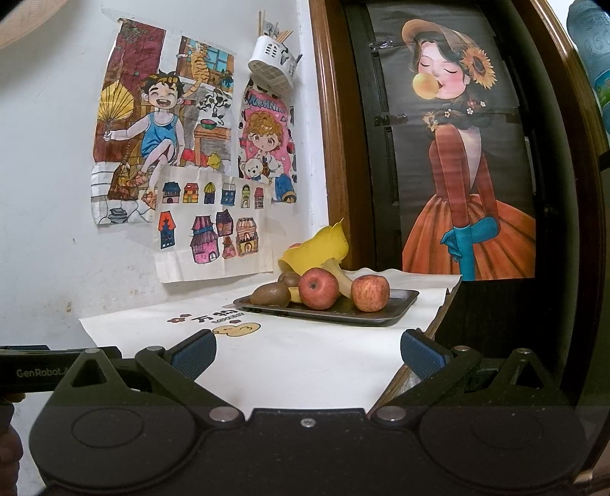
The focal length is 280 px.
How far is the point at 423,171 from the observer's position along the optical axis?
1018mm

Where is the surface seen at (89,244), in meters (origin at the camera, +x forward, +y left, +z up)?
(0.415, 0.408, 0.034)

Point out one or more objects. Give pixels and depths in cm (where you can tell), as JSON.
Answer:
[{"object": "dark metal tray", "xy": [396, 304]}, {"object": "yellow bowl", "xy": [324, 247], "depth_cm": 74.8}, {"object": "white-covered table", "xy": [305, 354], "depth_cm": 29.7}, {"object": "banana", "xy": [339, 275], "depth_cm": 50.5}, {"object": "white utensil holder", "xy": [272, 71], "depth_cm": 73.6}]

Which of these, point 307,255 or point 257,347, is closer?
point 257,347

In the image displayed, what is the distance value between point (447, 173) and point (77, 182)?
1.161 m

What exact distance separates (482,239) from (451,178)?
0.877 feet

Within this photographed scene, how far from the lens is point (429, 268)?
41.67 inches

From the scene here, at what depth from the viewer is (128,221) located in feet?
1.591

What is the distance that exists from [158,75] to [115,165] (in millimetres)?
252

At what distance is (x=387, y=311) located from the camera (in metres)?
0.415

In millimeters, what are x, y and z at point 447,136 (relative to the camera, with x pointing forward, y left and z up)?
(966, -558, 506)

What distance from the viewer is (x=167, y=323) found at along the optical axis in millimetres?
414

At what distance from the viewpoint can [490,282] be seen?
0.976 m

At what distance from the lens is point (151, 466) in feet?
0.114

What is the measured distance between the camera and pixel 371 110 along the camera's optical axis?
105.5 cm

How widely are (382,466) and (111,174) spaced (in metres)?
0.600

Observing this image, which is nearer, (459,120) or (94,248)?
(94,248)

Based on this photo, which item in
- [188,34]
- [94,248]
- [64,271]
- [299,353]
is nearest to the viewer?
[299,353]
